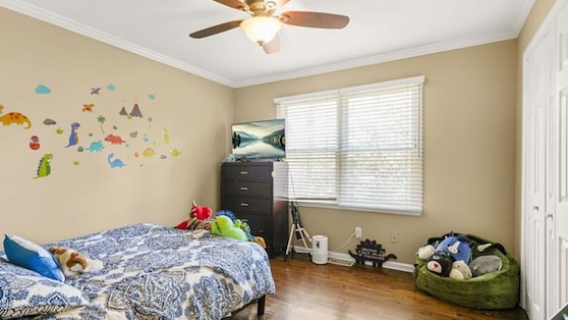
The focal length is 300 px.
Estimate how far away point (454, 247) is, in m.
2.96
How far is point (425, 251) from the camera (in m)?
3.12
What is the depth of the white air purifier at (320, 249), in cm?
384.4
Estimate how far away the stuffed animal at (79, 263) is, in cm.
182.2
